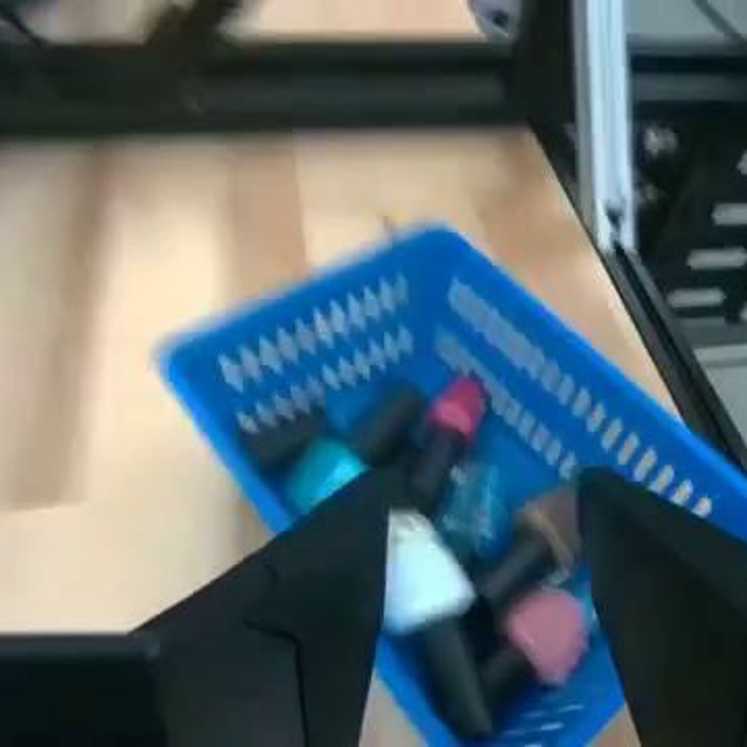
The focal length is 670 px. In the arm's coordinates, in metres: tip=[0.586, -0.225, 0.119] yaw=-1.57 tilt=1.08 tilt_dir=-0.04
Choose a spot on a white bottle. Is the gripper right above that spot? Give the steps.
White bottle: at (426, 582)
Going straight down, the gripper lands at: (438, 696)
Error right in the image ≈ -0.004 m
Error up in the image ≈ 0.028 m
Image right, in the arm's axes = (cos(yaw), sin(yaw)) = (cos(-1.57), sin(-1.57)) = (0.001, -1.000)
Image up, in the arm's axes = (-sin(yaw), cos(yaw)) = (1.000, 0.001)
Move = error right * image right + error up * image up = -0.004 * (0.001, -1.000) + 0.028 * (1.000, 0.001) = (0.028, 0.004) m
New position = tip + move = (0.586, -0.225) + (0.028, 0.004) = (0.614, -0.221) m
Length of the move = sqrt(0.028^2 + 0.004^2) = 0.028 m
Lined up (within 0.02 m)? 0.028 >= 0.02, so no
